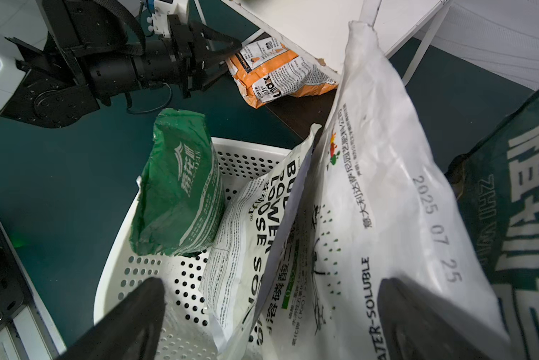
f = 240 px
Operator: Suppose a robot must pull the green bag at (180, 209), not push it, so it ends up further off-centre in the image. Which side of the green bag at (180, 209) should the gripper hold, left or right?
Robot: Left
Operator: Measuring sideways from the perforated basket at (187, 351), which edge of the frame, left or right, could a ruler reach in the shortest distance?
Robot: Left
